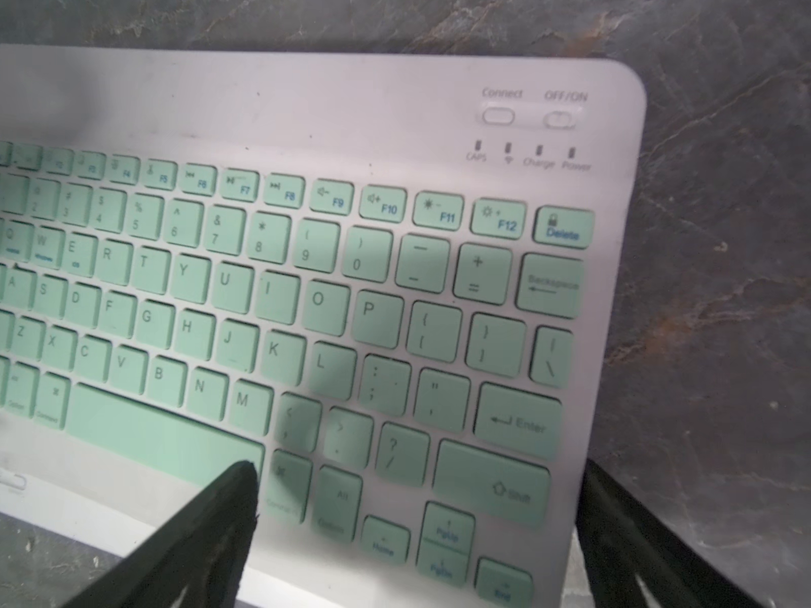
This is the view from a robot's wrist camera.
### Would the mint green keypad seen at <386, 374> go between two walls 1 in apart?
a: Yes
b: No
a

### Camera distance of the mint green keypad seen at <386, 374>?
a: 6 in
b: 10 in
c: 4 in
c

